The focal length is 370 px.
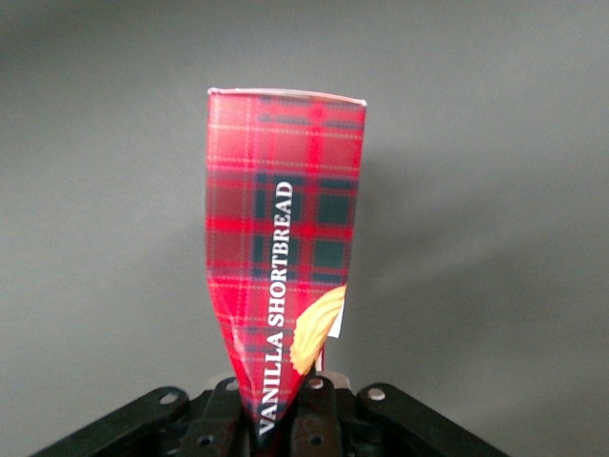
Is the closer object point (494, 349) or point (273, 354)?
point (273, 354)

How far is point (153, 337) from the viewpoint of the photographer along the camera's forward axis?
0.340 m

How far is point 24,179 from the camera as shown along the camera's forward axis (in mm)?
331

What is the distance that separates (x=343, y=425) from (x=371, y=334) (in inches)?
8.87

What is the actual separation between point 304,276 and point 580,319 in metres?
0.308

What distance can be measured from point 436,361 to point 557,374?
0.102 meters

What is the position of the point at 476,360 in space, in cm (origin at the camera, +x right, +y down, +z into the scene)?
(14.6, 11.0, 31.7)

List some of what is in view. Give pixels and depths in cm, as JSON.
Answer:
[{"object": "box", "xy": [284, 248], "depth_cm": 10.6}]

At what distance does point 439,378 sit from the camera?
1.057 ft

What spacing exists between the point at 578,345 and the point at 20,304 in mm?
501

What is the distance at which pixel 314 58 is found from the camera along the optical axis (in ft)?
0.974

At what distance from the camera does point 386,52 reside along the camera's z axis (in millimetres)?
292

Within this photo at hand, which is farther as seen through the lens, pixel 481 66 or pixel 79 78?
pixel 79 78

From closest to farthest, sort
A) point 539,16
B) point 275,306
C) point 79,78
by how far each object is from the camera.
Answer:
point 275,306
point 539,16
point 79,78

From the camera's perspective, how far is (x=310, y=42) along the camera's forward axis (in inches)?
11.63

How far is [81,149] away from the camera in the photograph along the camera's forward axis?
32.3cm

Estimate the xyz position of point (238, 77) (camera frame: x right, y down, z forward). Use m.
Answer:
(-0.057, -0.129, 0.304)

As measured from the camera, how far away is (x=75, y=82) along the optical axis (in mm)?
316
